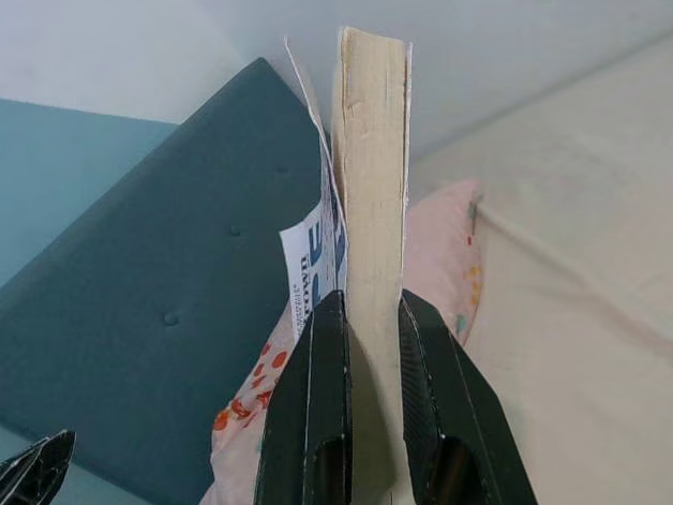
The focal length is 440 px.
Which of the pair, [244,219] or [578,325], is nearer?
[578,325]

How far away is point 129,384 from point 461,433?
2.298ft

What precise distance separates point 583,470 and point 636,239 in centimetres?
28.8

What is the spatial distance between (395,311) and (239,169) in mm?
850

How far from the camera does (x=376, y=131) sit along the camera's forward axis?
0.382 ft

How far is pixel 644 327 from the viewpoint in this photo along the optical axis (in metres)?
0.459

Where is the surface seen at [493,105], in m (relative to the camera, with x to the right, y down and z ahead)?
(0.350, -0.327, 0.967)

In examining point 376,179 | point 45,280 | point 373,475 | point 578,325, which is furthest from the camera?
point 45,280

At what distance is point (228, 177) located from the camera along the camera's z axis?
0.880 metres

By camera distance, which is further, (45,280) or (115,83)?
(115,83)

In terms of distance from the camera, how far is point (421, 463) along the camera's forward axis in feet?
0.245

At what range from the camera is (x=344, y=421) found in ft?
0.228

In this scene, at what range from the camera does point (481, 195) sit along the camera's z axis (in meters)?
0.806

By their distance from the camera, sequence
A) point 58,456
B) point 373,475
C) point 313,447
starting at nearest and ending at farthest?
point 313,447 < point 373,475 < point 58,456

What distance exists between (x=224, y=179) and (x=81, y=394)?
452mm

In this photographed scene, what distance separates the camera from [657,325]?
17.81 inches

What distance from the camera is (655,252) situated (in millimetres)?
507

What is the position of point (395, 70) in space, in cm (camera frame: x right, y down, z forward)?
(1.7, -5.1, 12.1)

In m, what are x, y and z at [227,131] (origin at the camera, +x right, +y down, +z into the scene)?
(-0.227, -0.253, 0.908)

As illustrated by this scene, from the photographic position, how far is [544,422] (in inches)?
18.23

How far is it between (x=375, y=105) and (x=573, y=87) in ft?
3.002

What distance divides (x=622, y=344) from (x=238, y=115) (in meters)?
0.806

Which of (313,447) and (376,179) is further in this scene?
(376,179)
